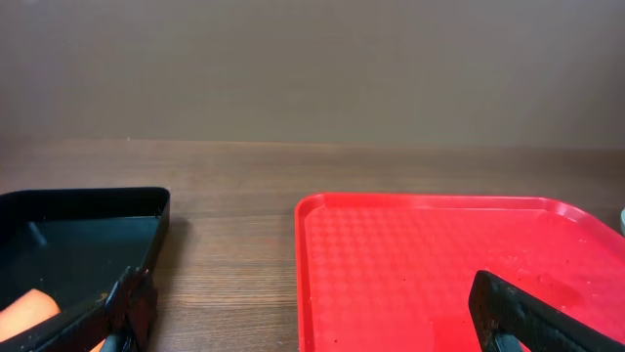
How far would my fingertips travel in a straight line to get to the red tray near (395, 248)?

0.294 m

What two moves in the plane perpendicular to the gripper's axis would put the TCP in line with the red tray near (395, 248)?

0.096 m to the right, 0.164 m down

